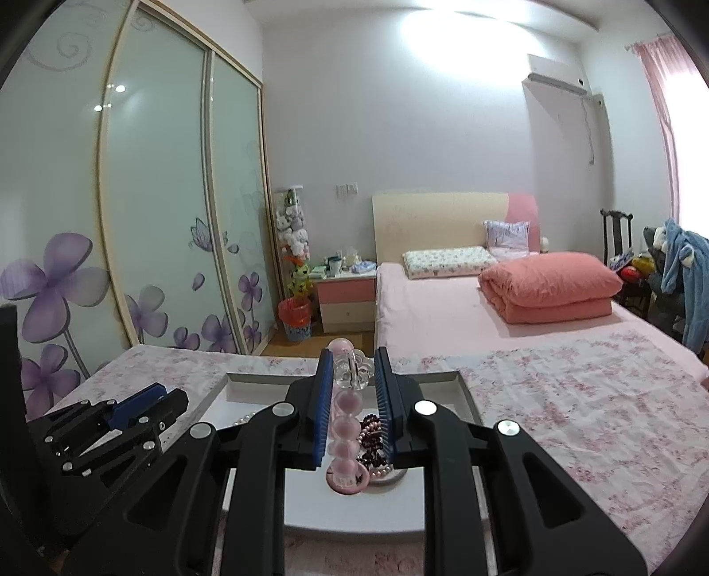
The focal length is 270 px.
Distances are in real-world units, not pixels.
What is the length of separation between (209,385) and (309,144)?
218.7 centimetres

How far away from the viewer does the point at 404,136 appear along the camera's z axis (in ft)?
6.527

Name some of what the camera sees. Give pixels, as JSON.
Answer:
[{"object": "floppy pink bead bracelet", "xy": [345, 432]}]

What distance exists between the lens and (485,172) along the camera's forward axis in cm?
199.6

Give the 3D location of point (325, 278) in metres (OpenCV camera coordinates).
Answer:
(-0.219, -0.068, 2.039)

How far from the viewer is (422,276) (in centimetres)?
179.6

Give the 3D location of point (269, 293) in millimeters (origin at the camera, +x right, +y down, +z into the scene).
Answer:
(-702, 50, 2196)

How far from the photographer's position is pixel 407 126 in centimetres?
196.0

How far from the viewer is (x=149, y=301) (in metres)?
0.937

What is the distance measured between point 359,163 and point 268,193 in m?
0.815

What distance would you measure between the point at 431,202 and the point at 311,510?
219.4cm

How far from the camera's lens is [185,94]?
3.359 ft

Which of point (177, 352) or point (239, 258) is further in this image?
point (239, 258)

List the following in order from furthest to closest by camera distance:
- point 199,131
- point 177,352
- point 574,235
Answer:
1. point 574,235
2. point 199,131
3. point 177,352

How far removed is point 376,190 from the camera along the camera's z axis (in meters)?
2.148

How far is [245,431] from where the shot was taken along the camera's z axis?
64 millimetres

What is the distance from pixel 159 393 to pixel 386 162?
7.378 feet

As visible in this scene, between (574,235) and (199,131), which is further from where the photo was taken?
(574,235)
